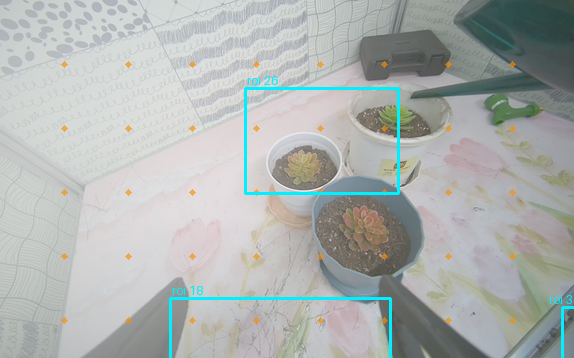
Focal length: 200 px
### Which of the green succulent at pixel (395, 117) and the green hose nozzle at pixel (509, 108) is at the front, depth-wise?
green succulent

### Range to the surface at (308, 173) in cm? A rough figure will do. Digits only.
34

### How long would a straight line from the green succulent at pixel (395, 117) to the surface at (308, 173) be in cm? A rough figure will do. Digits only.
19

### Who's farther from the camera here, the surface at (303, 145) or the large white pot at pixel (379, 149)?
surface at (303, 145)

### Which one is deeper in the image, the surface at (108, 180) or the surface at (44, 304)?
surface at (108, 180)

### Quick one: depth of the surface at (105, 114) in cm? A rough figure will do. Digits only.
52

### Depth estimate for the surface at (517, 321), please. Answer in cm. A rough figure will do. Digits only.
28

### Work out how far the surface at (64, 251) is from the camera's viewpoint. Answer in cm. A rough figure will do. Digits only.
48

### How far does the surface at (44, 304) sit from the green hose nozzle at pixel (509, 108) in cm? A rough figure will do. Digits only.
108

